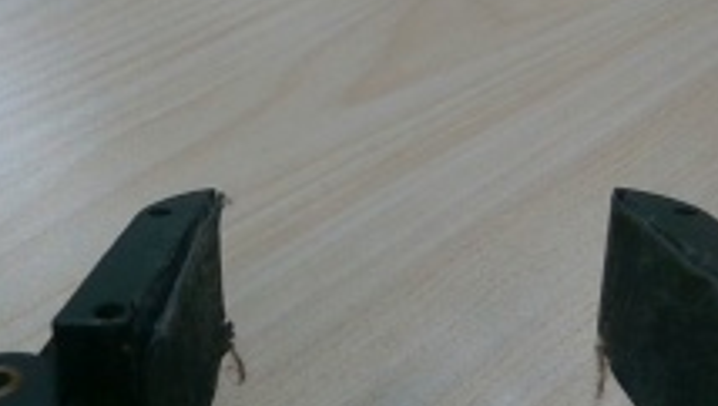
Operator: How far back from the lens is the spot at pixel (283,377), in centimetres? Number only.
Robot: 13.7
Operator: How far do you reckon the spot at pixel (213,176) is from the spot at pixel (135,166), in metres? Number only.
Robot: 0.020
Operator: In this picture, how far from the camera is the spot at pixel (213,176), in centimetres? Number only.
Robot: 17.5
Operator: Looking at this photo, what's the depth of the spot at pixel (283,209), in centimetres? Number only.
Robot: 16.7
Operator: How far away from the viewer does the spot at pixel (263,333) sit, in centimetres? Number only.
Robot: 14.4
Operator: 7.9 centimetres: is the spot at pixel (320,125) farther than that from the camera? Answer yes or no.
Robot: yes
